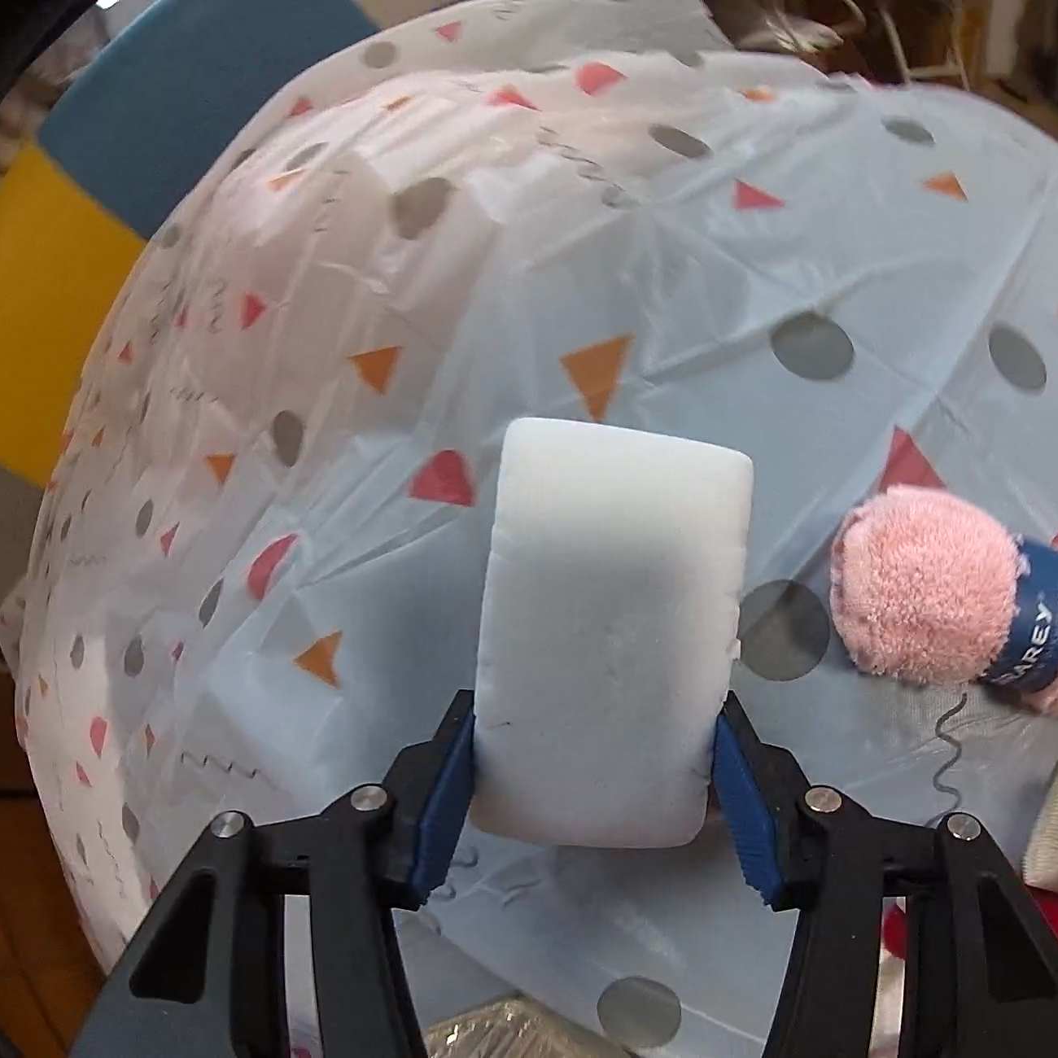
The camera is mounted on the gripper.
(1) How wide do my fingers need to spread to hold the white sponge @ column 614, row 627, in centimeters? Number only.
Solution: 5.9
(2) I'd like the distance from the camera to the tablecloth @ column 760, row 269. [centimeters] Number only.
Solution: 16.1
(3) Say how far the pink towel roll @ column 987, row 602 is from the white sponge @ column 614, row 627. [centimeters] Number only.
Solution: 9.5
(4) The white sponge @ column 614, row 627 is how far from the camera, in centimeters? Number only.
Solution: 10.8
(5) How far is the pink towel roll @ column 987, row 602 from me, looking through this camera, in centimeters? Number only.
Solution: 9.7
